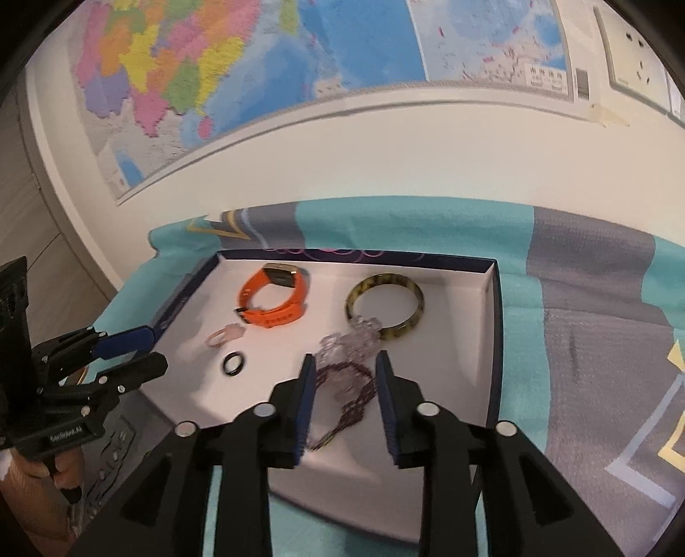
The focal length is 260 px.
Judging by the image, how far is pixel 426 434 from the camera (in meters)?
0.071

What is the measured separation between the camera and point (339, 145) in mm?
234

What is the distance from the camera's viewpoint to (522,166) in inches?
6.86

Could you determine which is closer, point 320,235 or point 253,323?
point 253,323

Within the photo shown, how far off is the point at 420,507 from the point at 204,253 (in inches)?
17.17

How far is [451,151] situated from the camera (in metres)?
0.197

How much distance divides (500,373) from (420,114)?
0.211 m

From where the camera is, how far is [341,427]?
0.479ft

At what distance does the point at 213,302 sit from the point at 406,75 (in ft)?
0.981

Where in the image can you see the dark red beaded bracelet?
(346,394)

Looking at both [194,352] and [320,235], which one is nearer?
[194,352]

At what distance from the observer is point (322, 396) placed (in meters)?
0.164

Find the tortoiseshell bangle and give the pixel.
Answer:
(384, 306)

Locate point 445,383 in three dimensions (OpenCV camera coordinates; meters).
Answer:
(0.063, 0.055, 0.151)

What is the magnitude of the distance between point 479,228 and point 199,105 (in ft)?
1.194

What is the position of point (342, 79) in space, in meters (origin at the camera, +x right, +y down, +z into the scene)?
(-0.002, -0.199, 0.179)

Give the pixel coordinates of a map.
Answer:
(256, 64)

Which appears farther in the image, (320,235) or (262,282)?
(320,235)

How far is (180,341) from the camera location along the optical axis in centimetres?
23.5

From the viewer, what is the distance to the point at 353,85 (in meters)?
0.181
